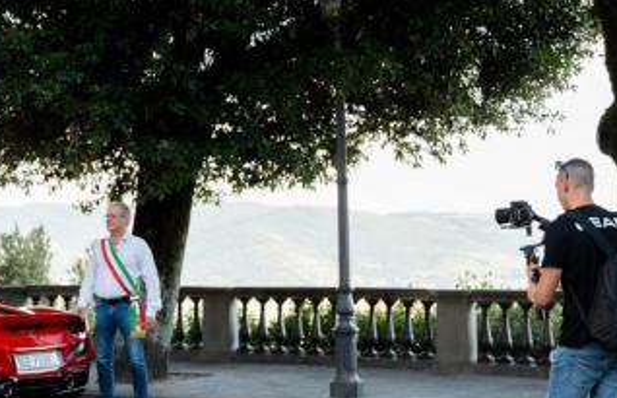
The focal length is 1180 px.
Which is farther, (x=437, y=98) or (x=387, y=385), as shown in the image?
(x=437, y=98)

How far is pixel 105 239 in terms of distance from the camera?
11.0m

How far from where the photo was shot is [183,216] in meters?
14.9

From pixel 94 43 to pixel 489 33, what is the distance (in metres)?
6.16

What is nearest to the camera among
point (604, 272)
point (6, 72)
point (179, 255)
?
point (604, 272)

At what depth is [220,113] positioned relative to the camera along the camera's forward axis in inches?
518

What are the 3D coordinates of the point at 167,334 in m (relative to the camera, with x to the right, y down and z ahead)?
(-1.74, 1.67, 14.50)

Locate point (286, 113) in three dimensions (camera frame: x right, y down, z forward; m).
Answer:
(-0.25, -0.95, 13.17)

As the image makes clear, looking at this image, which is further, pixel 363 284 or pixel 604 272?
pixel 363 284

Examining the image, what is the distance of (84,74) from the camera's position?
12505mm

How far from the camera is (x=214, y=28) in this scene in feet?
40.7

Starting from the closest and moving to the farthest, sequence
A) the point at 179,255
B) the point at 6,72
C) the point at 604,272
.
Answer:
the point at 604,272 → the point at 6,72 → the point at 179,255

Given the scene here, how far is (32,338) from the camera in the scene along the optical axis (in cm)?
1015

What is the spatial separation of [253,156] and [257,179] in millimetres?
657

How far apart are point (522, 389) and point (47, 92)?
6.16 metres

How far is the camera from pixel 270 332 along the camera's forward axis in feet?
55.2

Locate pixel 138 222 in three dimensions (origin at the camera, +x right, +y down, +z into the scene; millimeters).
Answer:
(-2145, 293, 14828)

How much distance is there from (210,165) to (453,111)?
15.2 ft

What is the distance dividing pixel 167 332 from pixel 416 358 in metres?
3.40

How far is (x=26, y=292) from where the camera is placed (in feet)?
61.8

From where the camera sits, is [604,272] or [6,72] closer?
[604,272]

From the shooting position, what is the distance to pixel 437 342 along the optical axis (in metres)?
15.3

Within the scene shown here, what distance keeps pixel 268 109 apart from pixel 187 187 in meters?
2.06
